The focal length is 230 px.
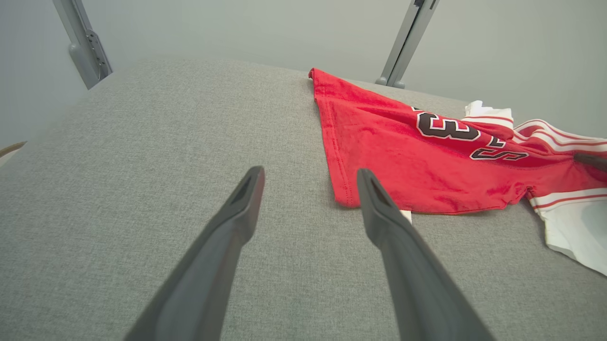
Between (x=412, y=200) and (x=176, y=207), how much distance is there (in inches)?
9.25

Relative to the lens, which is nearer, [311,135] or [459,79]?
[311,135]

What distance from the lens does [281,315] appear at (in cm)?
17.7

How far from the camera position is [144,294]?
170 millimetres

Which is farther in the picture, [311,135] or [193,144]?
[311,135]

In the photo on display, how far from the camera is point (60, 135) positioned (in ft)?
0.845

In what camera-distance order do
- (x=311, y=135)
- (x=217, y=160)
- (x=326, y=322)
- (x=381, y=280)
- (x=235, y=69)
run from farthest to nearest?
(x=235, y=69), (x=311, y=135), (x=217, y=160), (x=381, y=280), (x=326, y=322)

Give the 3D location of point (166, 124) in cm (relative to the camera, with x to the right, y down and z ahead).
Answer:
(-16.7, -4.7, 28.2)

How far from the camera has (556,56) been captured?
0.696m

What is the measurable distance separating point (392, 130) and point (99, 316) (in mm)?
341

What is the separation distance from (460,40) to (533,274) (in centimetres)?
72.9

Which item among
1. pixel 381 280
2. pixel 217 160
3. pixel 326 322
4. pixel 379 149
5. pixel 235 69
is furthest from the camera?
pixel 235 69

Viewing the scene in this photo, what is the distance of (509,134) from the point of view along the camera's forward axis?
29.6cm

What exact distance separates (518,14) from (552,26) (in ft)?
0.401

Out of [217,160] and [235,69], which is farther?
[235,69]

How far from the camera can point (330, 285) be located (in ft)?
0.634

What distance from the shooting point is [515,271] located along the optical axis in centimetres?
22.4

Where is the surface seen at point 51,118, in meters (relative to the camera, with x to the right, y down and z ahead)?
(-0.649, -0.115, 0.565)

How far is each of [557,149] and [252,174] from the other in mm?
418

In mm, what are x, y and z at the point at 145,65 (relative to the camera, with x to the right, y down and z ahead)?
(-267, -166, 386)

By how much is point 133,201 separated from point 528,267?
400 mm

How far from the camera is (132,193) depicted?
0.216 m

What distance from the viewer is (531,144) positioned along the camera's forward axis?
11.94 inches
